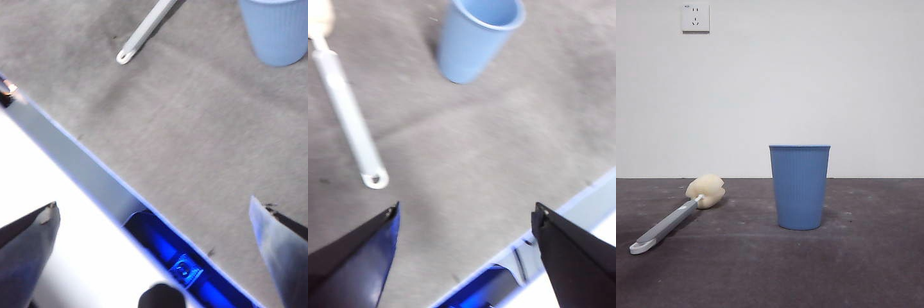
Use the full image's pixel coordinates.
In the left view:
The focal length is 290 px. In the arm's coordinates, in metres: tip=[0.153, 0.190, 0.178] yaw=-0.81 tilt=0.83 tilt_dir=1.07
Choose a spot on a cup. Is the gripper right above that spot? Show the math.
Cup: at (280, 29)
Spot straight below the gripper: (209, 246)
Offset right in the picture ≈ 0.083 m
Offset up in the picture ≈ 0.173 m
Picture right, in the arm's axes = (cos(yaw), sin(yaw)) = (cos(-0.81), sin(-0.81)) = (0.689, -0.724)
Picture up, in the arm's axes = (-sin(yaw), cos(yaw)) = (0.724, 0.689)
Move = offset right × picture right + offset up × picture up = 0.083 × (0.689, -0.724) + 0.173 × (0.724, 0.689) = (0.182, 0.059) m
Goal = tip + move = (0.153, 0.190) + (0.182, 0.059) = (0.335, 0.249) m
Length of the move = √(0.182² + 0.059²) = 0.191 m
Lined up (within 0.02 m)? 0.191 ≥ 0.02, so no
